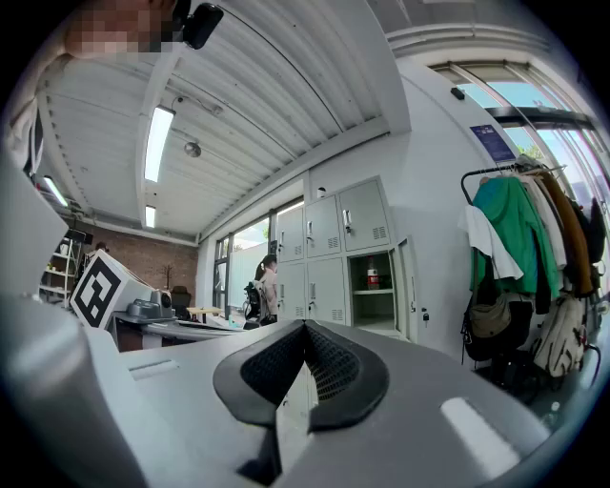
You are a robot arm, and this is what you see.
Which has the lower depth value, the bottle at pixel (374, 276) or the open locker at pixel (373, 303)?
bottle
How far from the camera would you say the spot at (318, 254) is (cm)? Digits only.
95
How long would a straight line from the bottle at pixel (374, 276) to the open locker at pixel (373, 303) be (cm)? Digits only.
35
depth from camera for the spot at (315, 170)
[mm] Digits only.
1710
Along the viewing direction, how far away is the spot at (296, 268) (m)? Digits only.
1.04
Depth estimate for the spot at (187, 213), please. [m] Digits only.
2.60
